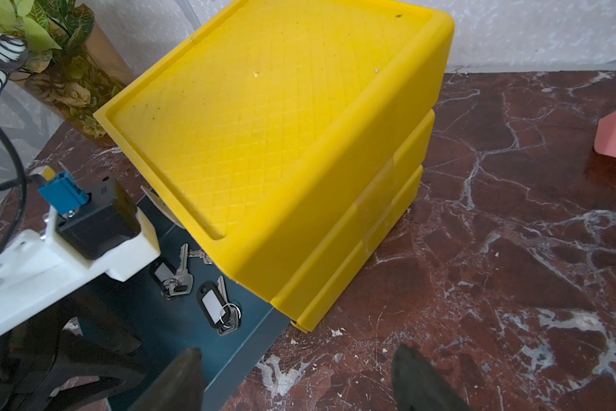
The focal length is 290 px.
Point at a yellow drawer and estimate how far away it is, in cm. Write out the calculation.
Position in the image: (265, 121)
Edges: (189, 232), (450, 19)
Size in pixels = sqrt((450 - 189)**2 + (232 - 19)**2) = 337 px
Actual size ~ 20.3 cm
Depth = focal length * actual size / size in pixels = 290 * 20.3 / 337 = 17.5 cm
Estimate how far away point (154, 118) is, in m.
0.211
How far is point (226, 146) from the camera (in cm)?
18.1
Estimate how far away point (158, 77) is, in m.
0.234
